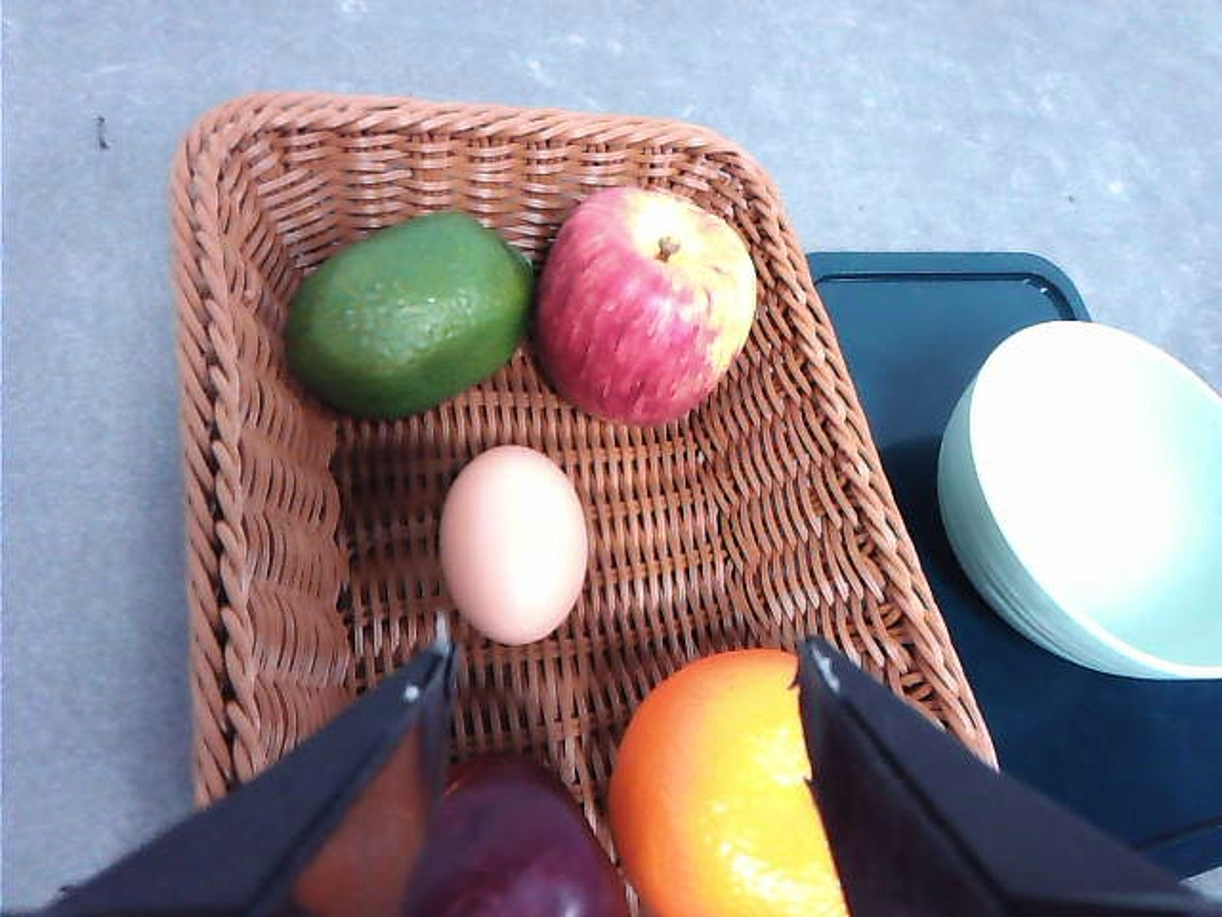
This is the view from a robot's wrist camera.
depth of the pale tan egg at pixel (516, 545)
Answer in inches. The pale tan egg at pixel (516, 545) sits about 9.6 in away.
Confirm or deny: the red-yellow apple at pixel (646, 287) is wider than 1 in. yes
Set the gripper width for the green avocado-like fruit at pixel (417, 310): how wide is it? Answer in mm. About 52 mm.
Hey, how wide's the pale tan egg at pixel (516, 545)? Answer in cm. I'd put it at 4.2 cm.
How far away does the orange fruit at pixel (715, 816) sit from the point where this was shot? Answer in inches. The depth is 8.3 in.
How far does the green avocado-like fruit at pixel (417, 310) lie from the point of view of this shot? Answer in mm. Around 251 mm.
